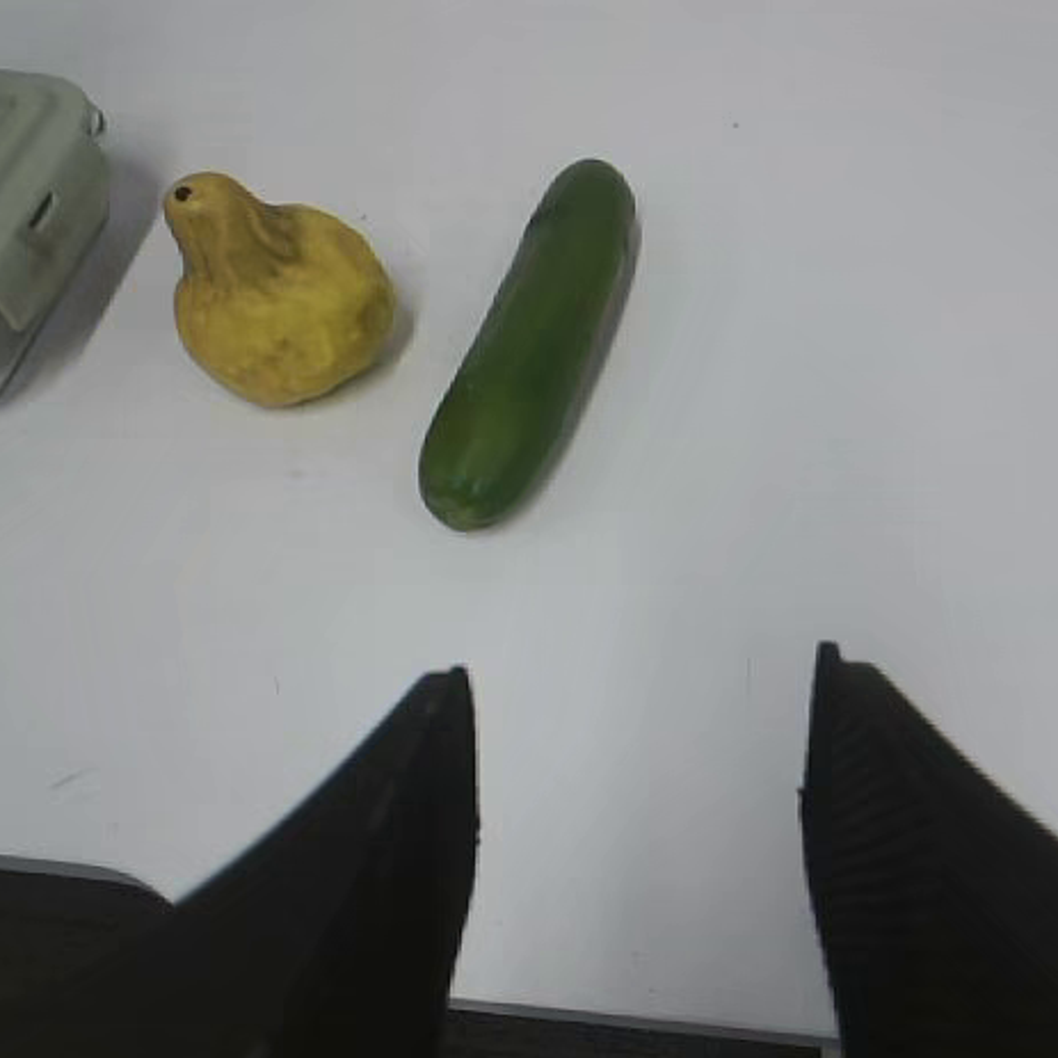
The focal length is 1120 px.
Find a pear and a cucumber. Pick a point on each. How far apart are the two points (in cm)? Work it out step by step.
Pear: at (286, 295), depth ≈ 37.9 cm
Cucumber: at (503, 421), depth ≈ 37.1 cm
Gap across the image ≈ 8.5 cm
Depth gap = 37.9 - 37.1 = 0.8 cm
Straight-line distance = √(gap across the image² + depth gap²) = √(8.5² + 0.8²) = 8.5 cm
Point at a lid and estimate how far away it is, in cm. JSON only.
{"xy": [12, 158], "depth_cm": 40.5}
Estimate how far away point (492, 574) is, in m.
0.38
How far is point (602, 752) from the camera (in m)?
0.35
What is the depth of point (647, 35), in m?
0.56
